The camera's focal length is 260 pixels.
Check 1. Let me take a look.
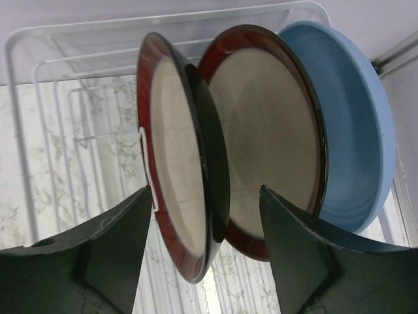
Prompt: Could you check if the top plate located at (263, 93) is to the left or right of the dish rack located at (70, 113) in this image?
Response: Right.

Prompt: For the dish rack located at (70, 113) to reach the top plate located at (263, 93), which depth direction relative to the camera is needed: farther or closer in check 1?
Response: Closer.

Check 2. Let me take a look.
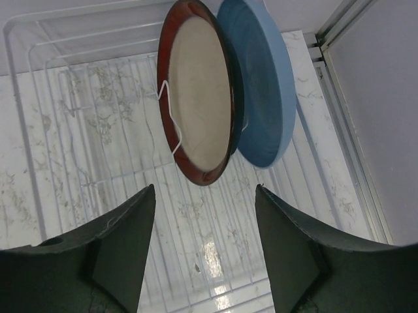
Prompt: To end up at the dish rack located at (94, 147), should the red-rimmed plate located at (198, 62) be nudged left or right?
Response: Left.

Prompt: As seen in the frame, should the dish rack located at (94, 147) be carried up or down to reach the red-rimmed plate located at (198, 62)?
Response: Up.

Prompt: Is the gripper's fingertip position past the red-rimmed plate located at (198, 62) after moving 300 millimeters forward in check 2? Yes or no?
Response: Yes.

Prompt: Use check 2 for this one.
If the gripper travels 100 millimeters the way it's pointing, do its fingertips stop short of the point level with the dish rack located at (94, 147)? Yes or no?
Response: Yes.

